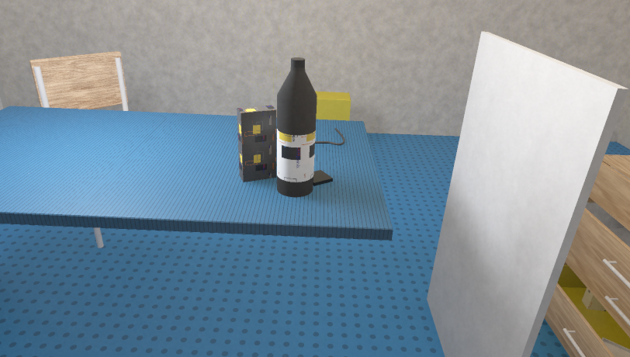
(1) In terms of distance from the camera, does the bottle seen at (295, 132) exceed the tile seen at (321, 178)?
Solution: no
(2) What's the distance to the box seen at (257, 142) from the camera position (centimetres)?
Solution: around 103.2 cm
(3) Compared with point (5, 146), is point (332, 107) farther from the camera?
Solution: yes
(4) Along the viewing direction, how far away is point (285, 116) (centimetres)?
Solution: around 92.6 cm
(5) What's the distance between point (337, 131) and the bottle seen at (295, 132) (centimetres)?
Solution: around 48.5 cm
